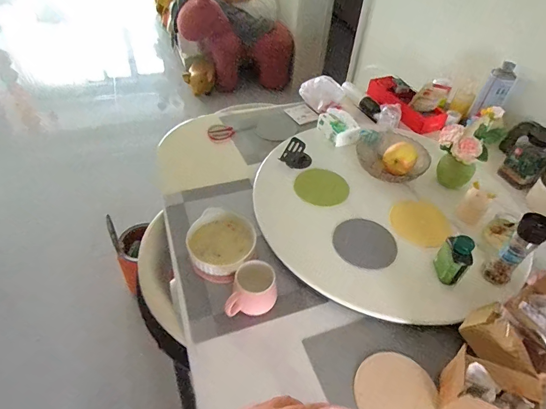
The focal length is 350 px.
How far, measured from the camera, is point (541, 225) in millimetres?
704

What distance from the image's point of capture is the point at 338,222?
0.915 metres

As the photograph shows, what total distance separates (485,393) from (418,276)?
28.6 cm

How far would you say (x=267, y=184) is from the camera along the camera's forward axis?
1003mm

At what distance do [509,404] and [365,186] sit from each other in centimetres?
58.3

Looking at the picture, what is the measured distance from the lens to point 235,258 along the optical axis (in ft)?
2.732

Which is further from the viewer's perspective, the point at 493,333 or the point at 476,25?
the point at 476,25

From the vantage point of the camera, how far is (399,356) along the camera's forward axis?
68.1 centimetres

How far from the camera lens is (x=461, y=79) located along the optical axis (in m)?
1.350

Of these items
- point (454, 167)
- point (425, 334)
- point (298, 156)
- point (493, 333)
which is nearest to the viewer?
point (493, 333)

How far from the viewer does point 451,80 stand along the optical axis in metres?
1.370

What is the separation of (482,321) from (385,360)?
0.671ft

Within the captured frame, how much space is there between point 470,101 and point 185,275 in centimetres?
119.2

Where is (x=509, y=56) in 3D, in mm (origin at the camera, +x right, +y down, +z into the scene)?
(821, -512, 1223)

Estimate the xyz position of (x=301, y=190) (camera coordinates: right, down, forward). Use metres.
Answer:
(0.080, -0.039, 0.999)

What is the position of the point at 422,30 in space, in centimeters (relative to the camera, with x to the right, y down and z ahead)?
(63.1, -73.6, 149.0)

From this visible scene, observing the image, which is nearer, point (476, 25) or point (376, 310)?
point (376, 310)

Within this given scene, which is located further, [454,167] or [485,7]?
[485,7]

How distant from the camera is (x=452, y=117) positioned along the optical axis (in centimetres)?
133.8

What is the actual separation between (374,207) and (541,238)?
36.6 cm

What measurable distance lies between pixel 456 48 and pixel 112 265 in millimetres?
1638

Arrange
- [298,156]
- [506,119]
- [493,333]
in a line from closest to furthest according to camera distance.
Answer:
1. [493,333]
2. [298,156]
3. [506,119]

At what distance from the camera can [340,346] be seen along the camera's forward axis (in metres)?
0.740
